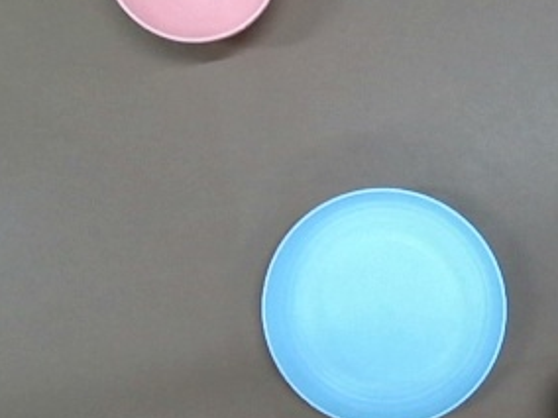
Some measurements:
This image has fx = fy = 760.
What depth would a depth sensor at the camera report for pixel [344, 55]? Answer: Around 64.0 cm.
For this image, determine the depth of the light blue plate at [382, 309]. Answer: It's roughly 62.8 cm from the lens.
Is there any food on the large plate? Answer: No
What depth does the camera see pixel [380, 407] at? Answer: It's roughly 61.8 cm from the lens.
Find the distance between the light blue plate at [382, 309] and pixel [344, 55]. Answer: Estimated: 21.0 cm.
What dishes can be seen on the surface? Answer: A blue plate and a pink dish
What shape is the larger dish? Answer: Round
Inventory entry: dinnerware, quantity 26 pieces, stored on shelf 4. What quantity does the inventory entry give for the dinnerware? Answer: 26 pieces
